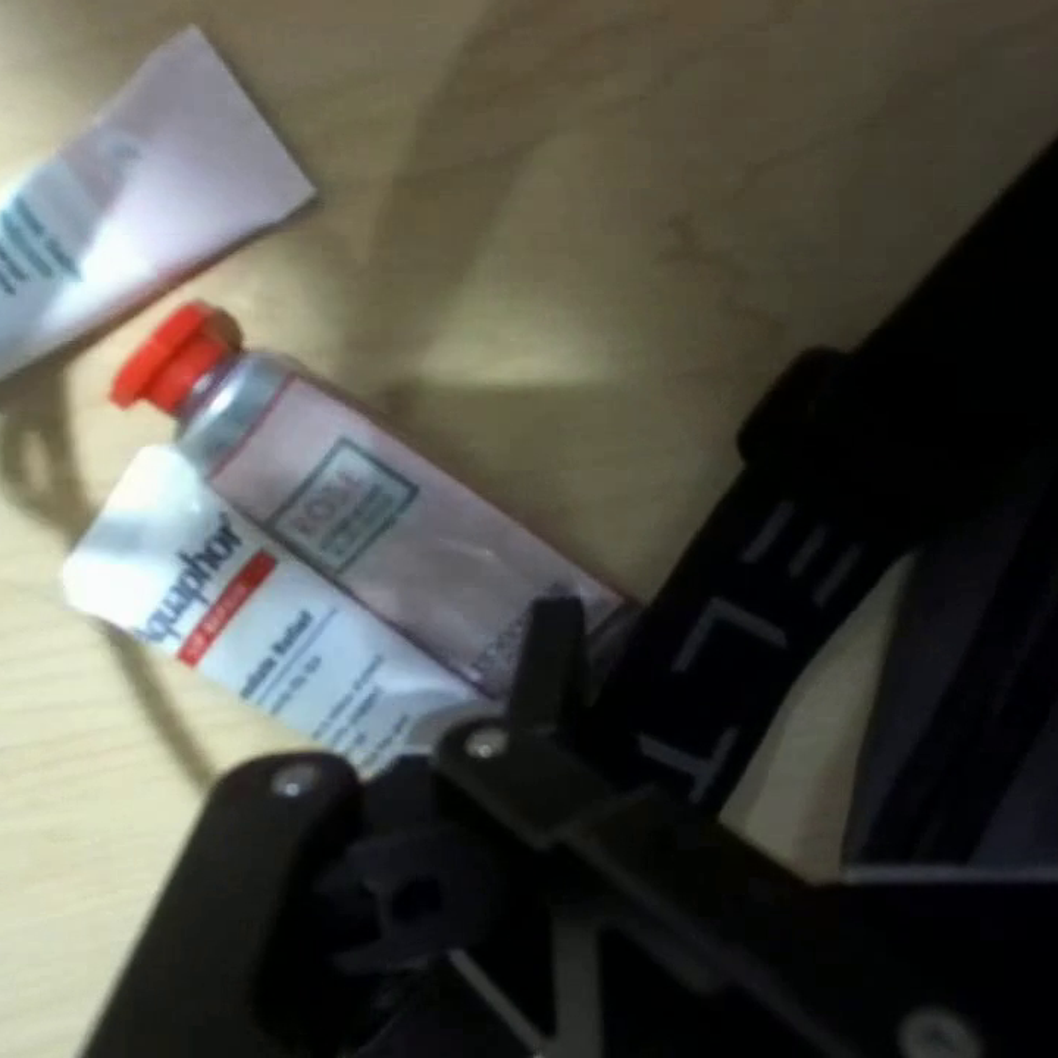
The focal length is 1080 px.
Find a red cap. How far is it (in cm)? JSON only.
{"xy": [194, 340], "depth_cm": 14.1}
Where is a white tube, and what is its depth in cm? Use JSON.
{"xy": [175, 178], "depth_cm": 14.1}
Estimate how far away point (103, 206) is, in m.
0.140
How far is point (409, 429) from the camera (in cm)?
15.9
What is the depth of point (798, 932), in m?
0.080
